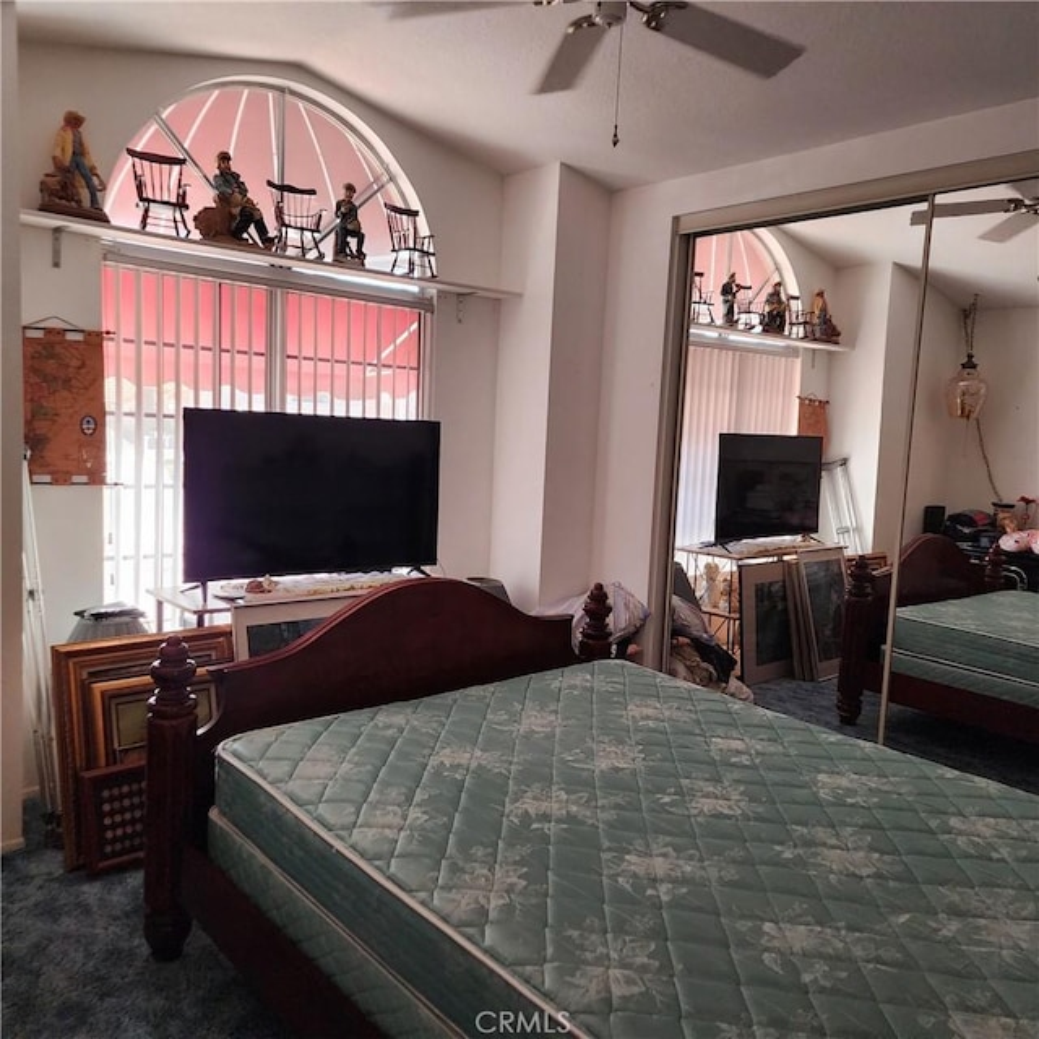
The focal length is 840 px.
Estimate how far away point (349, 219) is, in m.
3.680
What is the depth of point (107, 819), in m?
2.570
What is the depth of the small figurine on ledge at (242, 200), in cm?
334.2
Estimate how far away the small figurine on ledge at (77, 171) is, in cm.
289.6
